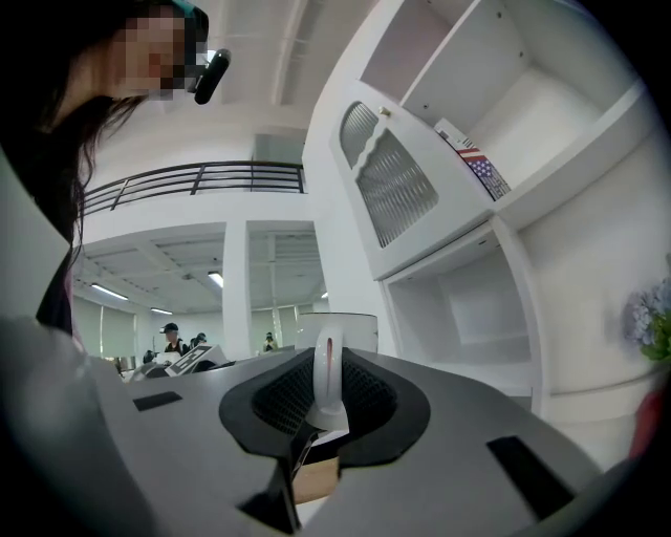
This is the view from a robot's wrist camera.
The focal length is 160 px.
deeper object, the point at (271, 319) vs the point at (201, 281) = point at (271, 319)
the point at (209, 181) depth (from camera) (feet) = 5.8
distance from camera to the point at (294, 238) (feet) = 8.0
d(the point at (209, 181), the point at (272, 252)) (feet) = 4.8
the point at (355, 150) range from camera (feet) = 1.4
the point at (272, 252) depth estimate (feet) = 8.1
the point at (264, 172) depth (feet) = 7.0
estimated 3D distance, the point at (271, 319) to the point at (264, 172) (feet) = 16.5
